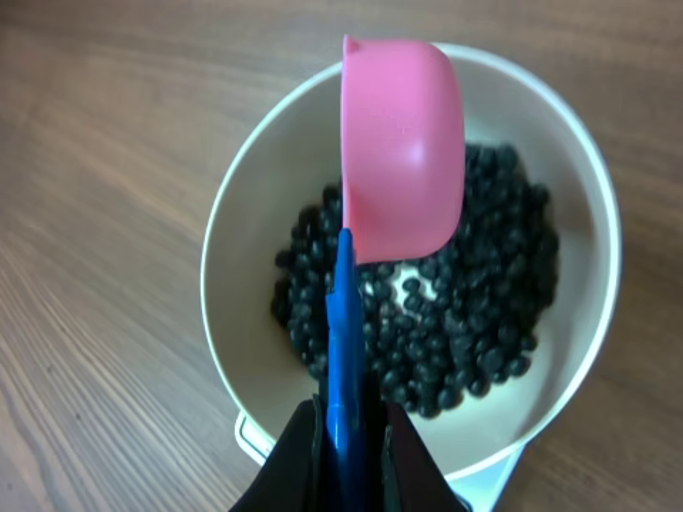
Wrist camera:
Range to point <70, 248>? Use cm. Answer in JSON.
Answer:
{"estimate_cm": 44.5}
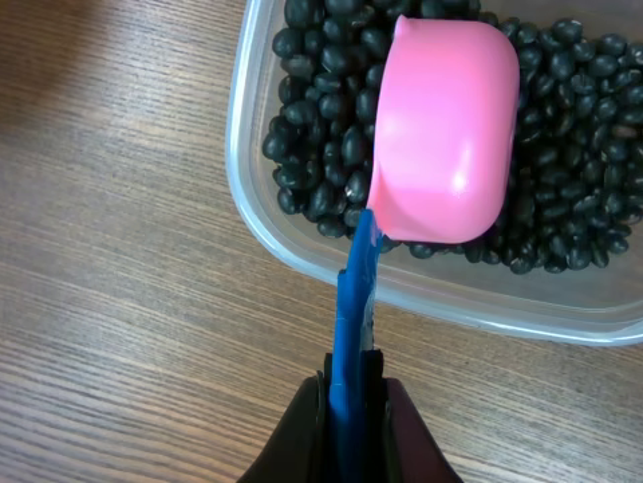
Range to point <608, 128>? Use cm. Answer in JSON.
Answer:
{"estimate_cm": 15.4}
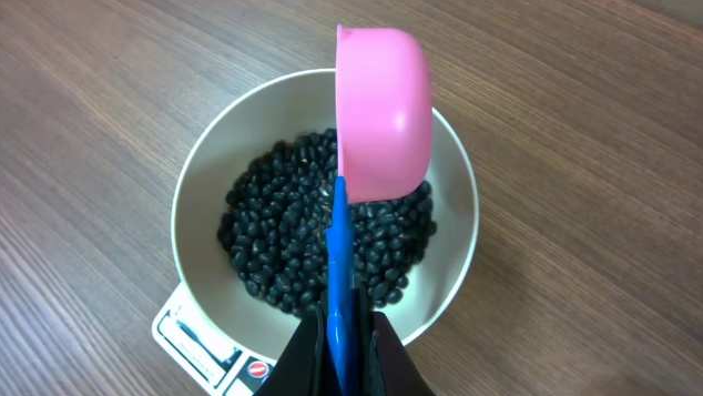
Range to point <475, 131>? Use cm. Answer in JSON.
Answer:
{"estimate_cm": 30.3}
